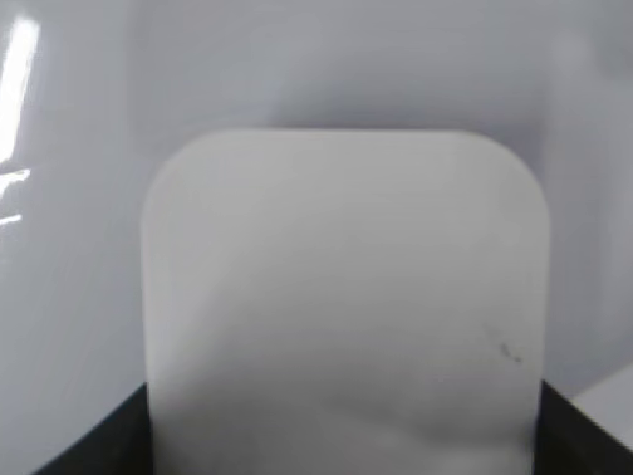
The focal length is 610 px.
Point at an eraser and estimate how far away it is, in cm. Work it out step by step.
Pixel: (344, 353)
Edge pixels: (146, 366), (543, 366)
Size in the image = 543 - 146 = 397 px
Physical size ≈ 6.1 cm
Distance from the camera = focal length · physical size / size in the image = 610 · 6.1 / 397 = 9.4 cm
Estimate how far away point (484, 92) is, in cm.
10.9
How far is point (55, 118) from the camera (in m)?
0.119
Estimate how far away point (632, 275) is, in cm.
11.7
